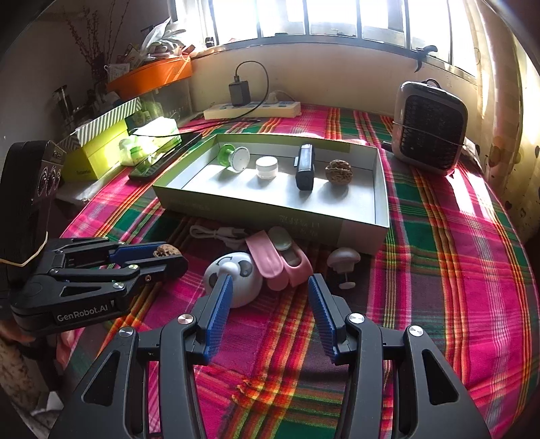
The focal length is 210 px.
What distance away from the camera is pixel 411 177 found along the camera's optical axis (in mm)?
237

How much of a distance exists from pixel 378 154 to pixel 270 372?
9.56 inches

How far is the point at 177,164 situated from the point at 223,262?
159 millimetres

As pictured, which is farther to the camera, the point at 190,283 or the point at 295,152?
the point at 295,152

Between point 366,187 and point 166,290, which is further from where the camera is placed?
point 366,187

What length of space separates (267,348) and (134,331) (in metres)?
0.088

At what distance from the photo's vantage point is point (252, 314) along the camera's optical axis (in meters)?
0.139

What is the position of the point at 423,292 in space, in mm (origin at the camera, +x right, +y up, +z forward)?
(127, -54, 129)

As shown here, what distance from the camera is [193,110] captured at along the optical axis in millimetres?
609

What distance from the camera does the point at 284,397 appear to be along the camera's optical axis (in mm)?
94

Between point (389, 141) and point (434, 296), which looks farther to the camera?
point (389, 141)

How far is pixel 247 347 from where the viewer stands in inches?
4.77

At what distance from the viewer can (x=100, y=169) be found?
0.348m

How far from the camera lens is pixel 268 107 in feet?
1.411

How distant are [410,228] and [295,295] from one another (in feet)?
0.449

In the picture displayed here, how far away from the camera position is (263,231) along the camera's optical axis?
0.163 metres

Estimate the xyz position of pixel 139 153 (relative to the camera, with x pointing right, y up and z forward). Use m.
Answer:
(-0.254, 0.143, 0.332)
